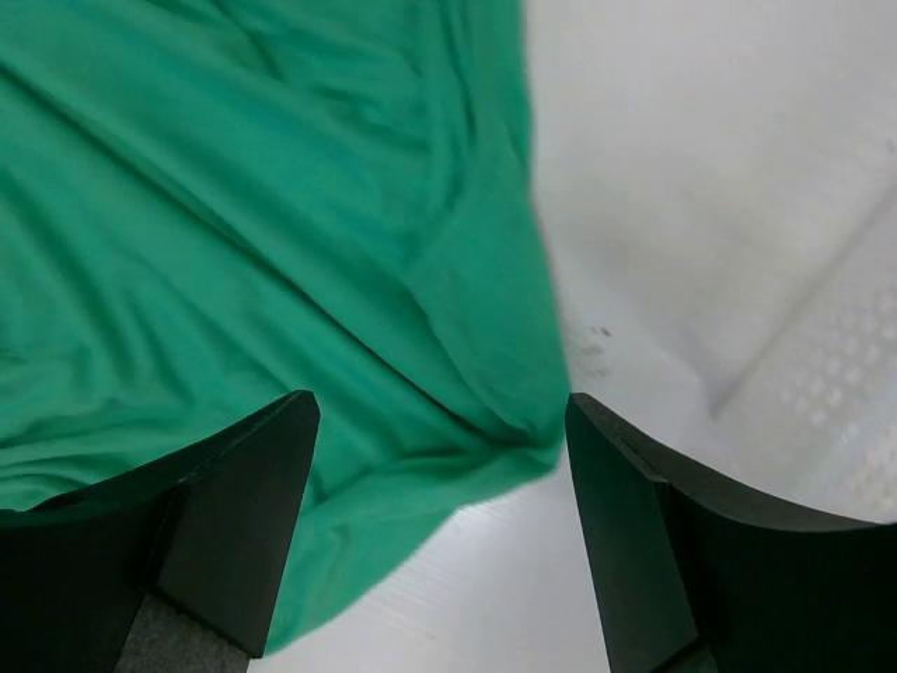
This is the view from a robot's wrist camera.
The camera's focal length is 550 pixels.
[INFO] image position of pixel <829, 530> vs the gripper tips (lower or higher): Lower
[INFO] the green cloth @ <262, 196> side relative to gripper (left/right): Left
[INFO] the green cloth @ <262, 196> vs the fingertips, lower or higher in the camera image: Higher
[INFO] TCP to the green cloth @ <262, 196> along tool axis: 4.6 inches
